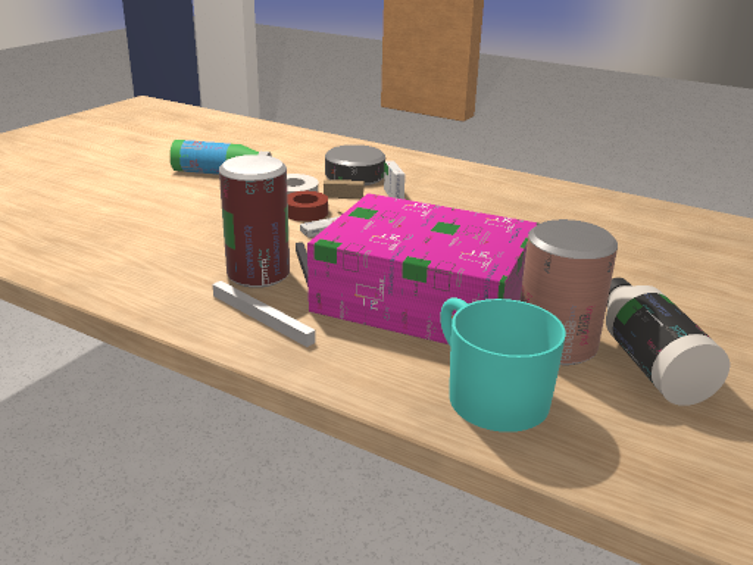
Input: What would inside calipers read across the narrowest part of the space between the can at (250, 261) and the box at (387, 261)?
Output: Approx. 5.1 cm
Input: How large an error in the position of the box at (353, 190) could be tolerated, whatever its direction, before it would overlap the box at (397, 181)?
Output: Approx. 3.2 cm
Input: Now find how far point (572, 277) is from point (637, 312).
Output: Approx. 7.4 cm
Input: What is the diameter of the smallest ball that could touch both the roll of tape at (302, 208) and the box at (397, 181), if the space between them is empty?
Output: Approx. 8.9 cm
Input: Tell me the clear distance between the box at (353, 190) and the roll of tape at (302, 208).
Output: Approx. 2.7 cm
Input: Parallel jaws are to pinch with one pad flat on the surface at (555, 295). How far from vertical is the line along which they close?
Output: Approx. 90°
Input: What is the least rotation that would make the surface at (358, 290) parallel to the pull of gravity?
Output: Approx. 0°
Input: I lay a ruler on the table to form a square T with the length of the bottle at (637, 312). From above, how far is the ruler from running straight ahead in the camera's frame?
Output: Approx. 80°
